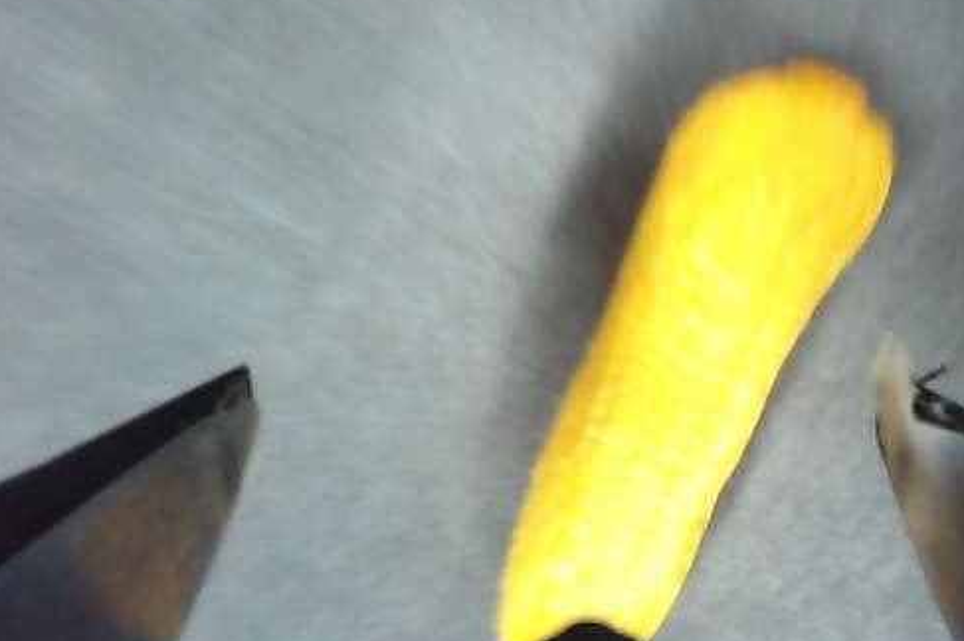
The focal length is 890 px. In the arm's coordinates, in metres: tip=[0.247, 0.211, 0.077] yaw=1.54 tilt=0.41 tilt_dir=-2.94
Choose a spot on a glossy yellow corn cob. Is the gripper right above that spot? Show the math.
Glossy yellow corn cob: pixel (709, 365)
Spot straight below the gripper: (588, 370)
Offset right in the picture ≈ 0.021 m
Offset up in the picture ≈ 0.003 m
Picture right, in the arm's axes = (cos(yaw), sin(yaw)) = (cos(1.54), sin(1.54)) = (0.031, 1.000)
Picture up, in the arm's axes = (-sin(yaw), cos(yaw)) = (-1.000, 0.031)
Move = offset right × picture right + offset up × picture up = 0.021 × (0.031, 1.000) + 0.003 × (-1.000, 0.031) = (-0.002, 0.021) m
Target = tip + move = (0.247, 0.211) + (-0.002, 0.021) = (0.245, 0.232) m
Length of the move = √((-0.002)² + 0.021²) = 0.021 m
Lined up (within 0.02 m)? 0.021 ≥ 0.02, so no
